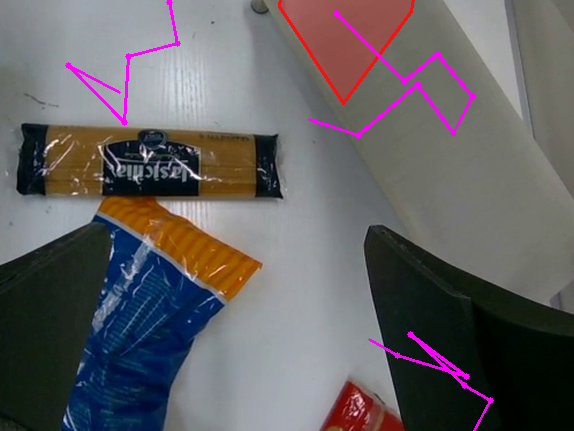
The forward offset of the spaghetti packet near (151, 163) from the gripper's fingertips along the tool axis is 246 millimeters.
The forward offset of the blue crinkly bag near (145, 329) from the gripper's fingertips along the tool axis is 84 millimeters.
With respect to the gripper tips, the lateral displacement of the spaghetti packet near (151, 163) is 107 millimeters to the left.
